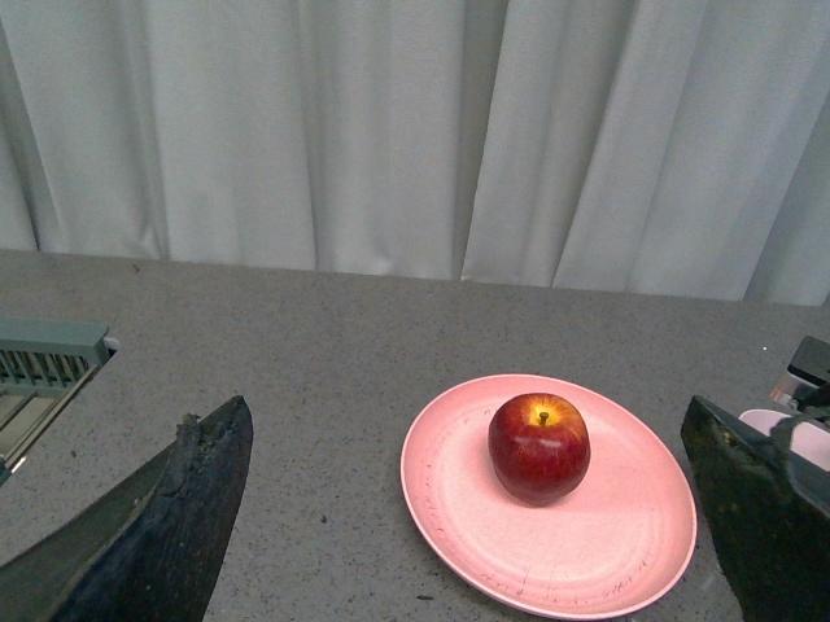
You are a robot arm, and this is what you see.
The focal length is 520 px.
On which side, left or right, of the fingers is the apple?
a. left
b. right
b

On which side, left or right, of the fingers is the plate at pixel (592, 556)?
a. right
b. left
a

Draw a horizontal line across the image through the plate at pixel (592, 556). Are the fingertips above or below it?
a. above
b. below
a

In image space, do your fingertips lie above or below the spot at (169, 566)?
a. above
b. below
a

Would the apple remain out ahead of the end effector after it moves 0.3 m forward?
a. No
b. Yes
a

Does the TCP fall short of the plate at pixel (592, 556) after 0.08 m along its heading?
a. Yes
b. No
a

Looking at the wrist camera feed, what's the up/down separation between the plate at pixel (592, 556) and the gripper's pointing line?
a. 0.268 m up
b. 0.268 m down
b

